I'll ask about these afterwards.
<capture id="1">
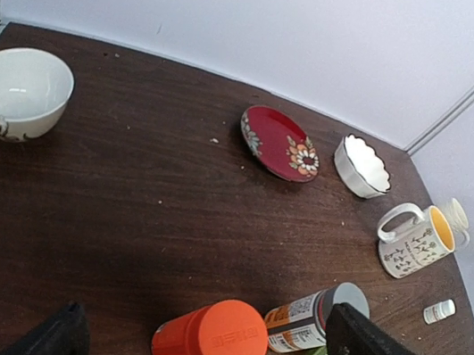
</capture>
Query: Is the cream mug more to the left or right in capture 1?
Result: right
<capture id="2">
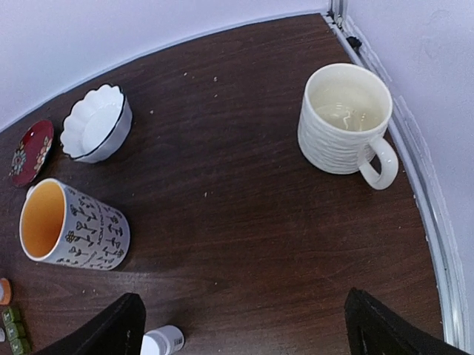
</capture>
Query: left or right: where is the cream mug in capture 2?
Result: right
